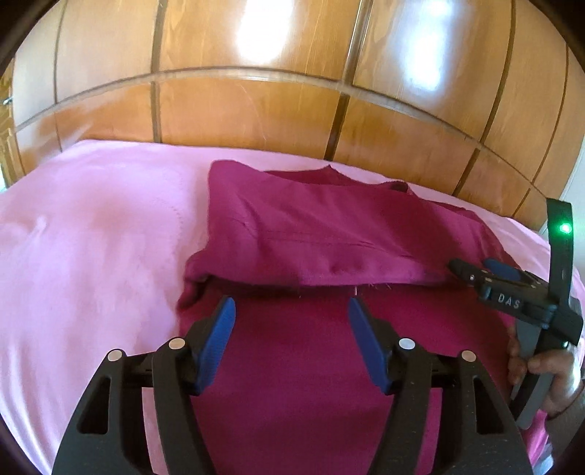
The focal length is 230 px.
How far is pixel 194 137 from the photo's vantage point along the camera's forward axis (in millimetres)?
436

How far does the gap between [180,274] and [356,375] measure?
0.15 meters

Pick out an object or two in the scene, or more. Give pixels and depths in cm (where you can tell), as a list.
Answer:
- pink blanket (91, 238)
- wooden wardrobe (256, 110): 40.6 cm

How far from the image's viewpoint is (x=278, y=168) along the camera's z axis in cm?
35.1

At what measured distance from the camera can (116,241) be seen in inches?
6.89

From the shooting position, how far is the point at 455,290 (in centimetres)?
19.2

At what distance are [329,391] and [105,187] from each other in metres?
0.36

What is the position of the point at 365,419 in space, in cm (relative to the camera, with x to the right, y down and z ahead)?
(4.5, 10.6, 10.2)

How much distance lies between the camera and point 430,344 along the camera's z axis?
146mm

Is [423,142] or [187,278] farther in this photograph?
[423,142]

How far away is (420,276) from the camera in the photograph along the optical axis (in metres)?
0.18

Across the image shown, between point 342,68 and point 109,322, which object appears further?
point 342,68

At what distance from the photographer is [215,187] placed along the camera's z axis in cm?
21.2

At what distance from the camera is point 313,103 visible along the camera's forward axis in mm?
399

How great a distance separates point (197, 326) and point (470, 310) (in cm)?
24.6

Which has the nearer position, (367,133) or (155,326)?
(155,326)

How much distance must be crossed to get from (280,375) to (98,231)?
233 mm

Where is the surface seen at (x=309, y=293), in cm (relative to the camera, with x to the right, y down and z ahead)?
(1.3, 3.6, 16.8)
